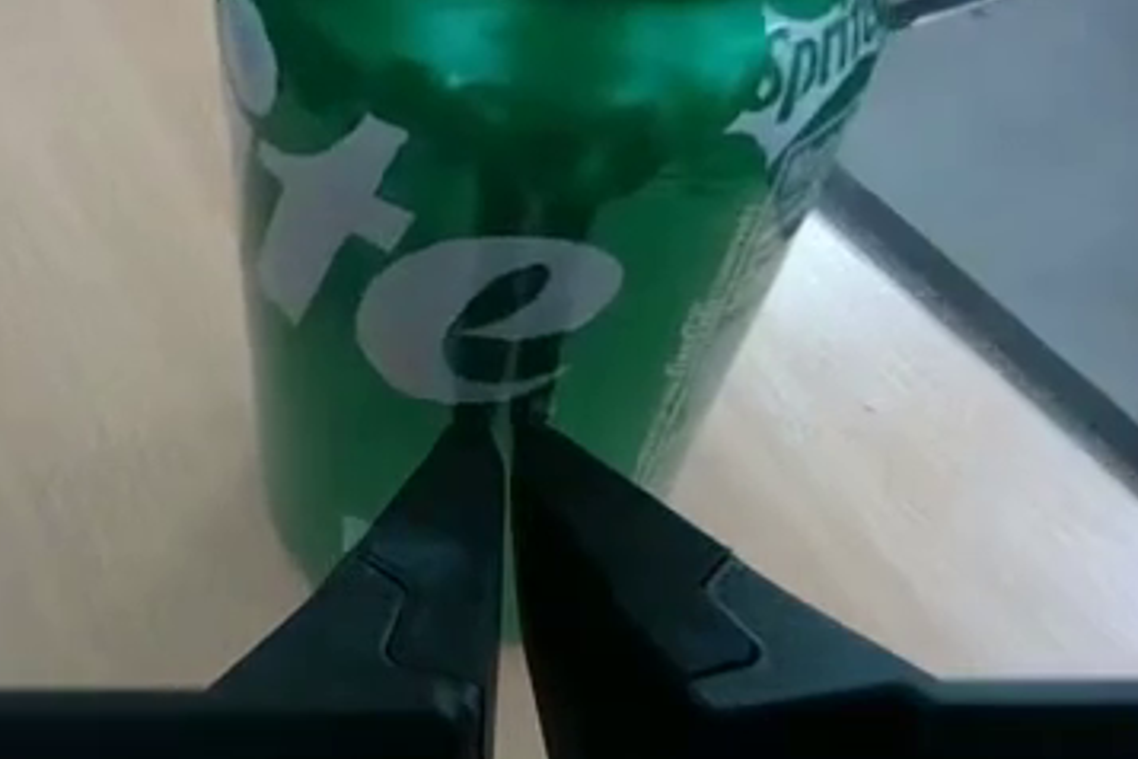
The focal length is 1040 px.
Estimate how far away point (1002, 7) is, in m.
2.07
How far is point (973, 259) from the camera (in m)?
1.61
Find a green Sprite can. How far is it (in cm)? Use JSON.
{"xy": [556, 20], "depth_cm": 9.1}
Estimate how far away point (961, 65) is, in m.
1.94
